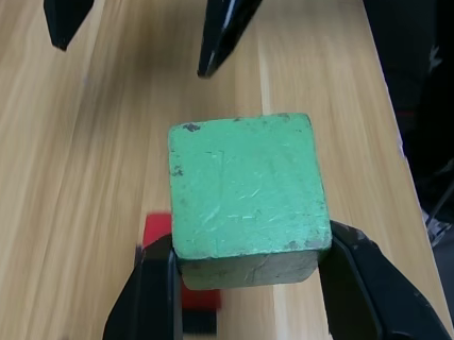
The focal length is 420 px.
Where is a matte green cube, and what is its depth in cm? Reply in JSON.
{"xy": [250, 215], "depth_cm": 11.4}
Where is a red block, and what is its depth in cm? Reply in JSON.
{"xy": [157, 222], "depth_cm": 22.1}
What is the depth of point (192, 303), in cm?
22.5
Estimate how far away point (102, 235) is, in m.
0.266
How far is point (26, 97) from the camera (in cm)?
32.5
